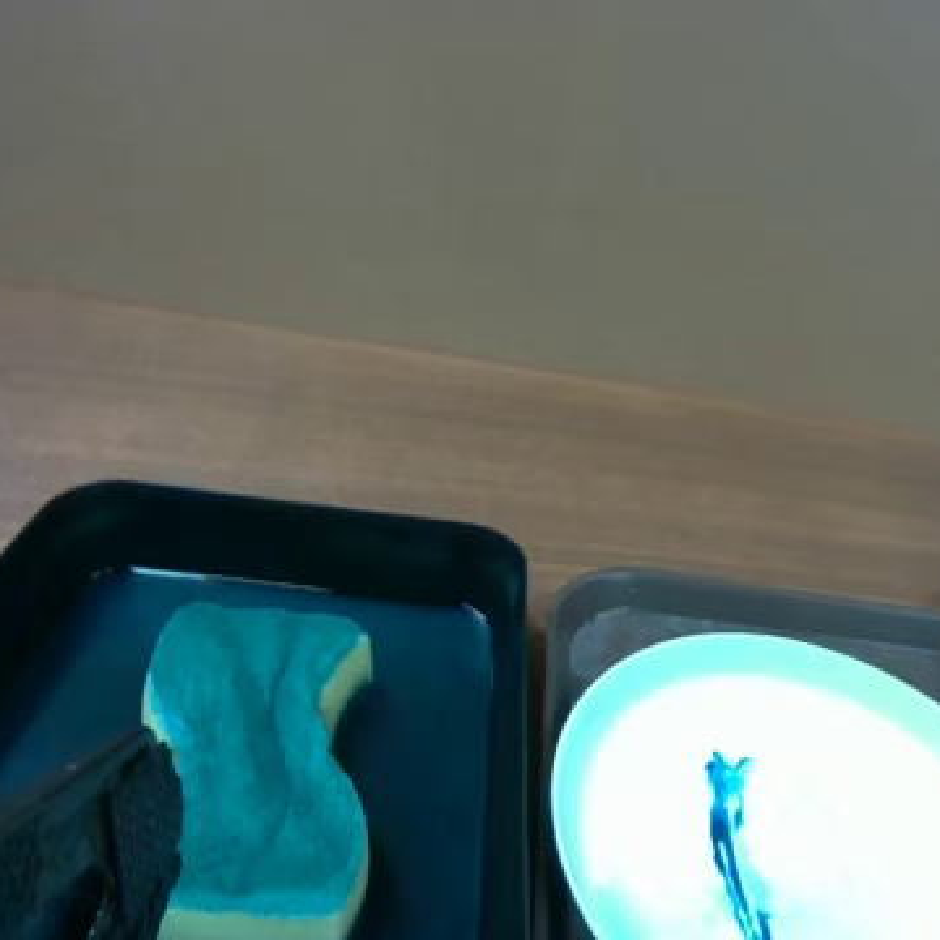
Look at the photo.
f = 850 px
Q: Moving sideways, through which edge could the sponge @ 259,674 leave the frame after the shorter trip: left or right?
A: left
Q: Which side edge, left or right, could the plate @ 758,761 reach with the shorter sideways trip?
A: right
